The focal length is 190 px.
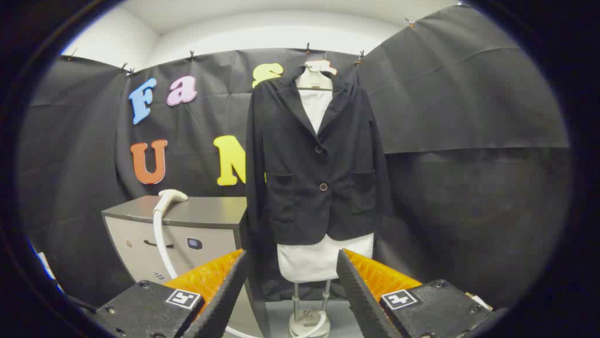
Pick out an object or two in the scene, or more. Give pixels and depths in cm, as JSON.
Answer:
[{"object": "white hose", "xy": [161, 244], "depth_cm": 32.8}, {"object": "white mannequin", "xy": [321, 259], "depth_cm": 53.0}, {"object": "grey cabinet", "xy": [192, 230], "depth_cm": 40.5}, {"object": "black jacket", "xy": [321, 164], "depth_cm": 54.9}]

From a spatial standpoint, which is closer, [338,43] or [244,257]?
[244,257]

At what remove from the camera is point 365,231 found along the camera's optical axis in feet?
1.770

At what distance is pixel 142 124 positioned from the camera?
2.668 ft

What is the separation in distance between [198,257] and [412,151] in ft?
2.938

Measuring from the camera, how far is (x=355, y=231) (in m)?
0.536

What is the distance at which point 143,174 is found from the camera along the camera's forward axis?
837 millimetres

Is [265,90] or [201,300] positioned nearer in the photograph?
[201,300]

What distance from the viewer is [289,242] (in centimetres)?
52.2

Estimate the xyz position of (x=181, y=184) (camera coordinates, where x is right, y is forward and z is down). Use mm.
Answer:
(-670, 904, 92)

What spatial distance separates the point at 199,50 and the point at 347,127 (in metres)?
1.146

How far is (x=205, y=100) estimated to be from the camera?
35.32 inches

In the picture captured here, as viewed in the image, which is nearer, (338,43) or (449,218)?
(449,218)

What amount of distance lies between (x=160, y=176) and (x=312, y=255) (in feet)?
3.137

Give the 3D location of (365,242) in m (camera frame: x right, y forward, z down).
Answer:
(0.213, 0.532, 0.268)

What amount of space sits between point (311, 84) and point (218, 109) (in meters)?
0.595

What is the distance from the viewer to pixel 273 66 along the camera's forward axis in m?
0.962

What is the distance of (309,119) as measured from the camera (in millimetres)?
539
